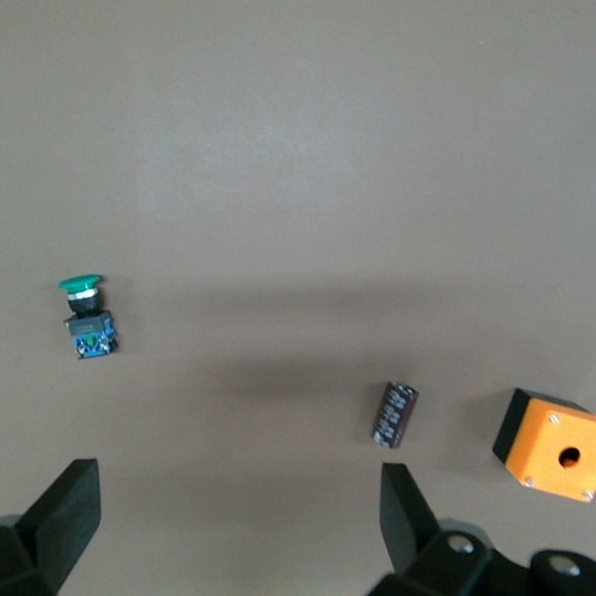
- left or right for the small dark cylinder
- right
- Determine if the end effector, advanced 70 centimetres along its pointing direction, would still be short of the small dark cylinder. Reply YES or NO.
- NO
